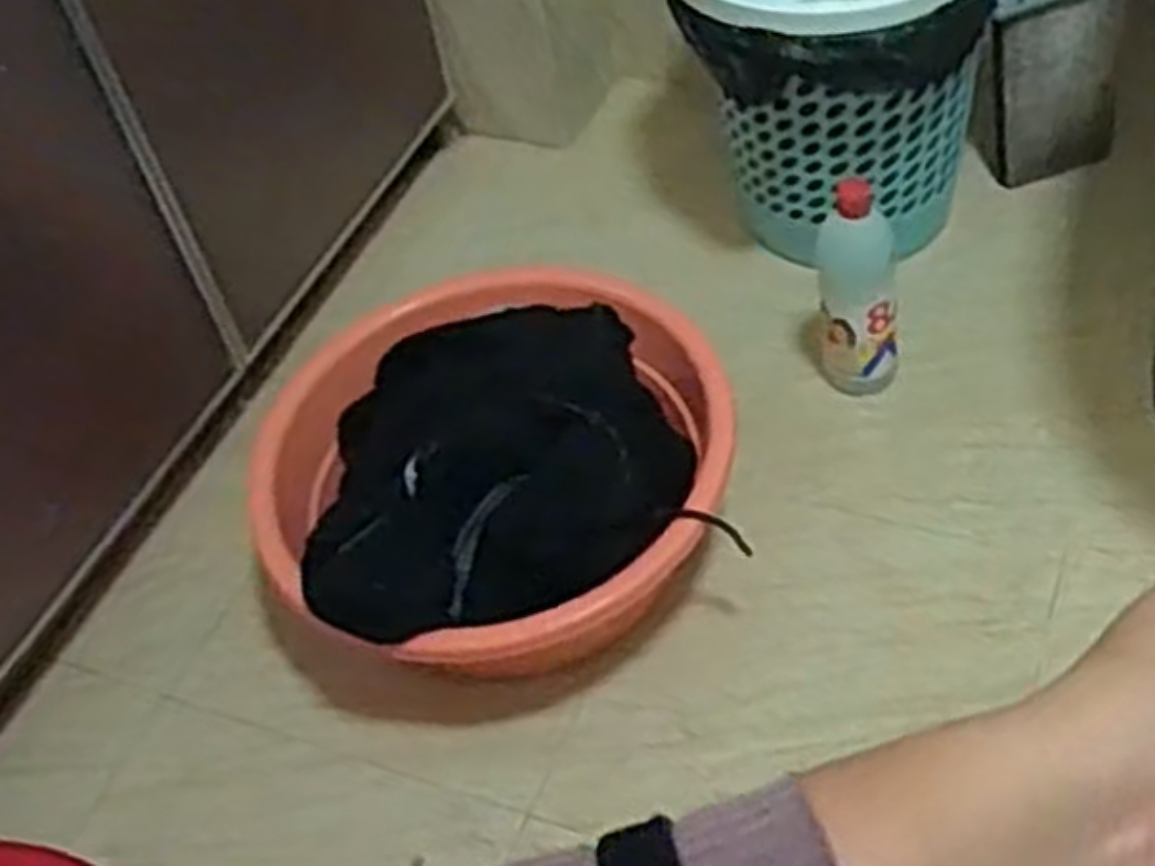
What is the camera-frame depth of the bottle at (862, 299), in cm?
106.9
